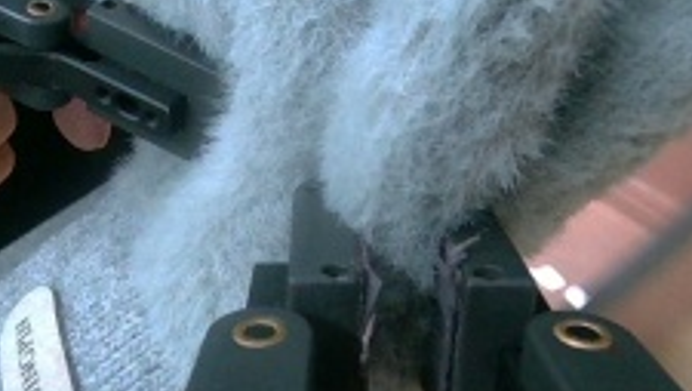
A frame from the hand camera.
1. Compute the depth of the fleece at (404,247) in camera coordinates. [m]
0.089 m
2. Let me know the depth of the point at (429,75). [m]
0.083 m
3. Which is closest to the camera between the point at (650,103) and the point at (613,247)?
the point at (650,103)
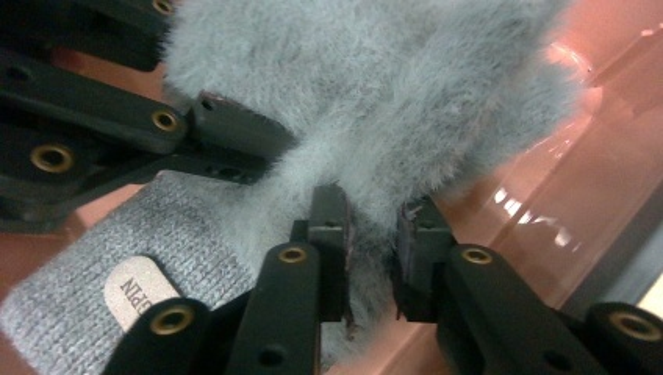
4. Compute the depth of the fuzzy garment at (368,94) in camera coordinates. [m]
0.089 m
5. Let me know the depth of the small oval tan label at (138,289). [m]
0.078 m
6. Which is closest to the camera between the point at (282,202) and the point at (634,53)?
the point at (282,202)
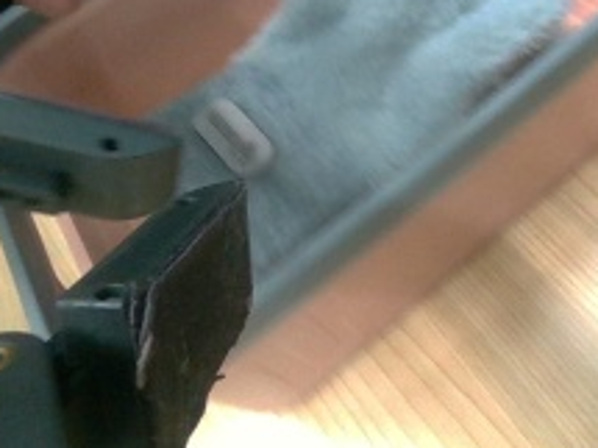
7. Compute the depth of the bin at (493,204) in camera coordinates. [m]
0.211 m
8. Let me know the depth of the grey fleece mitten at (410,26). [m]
0.221 m
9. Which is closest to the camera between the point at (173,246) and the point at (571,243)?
the point at (173,246)
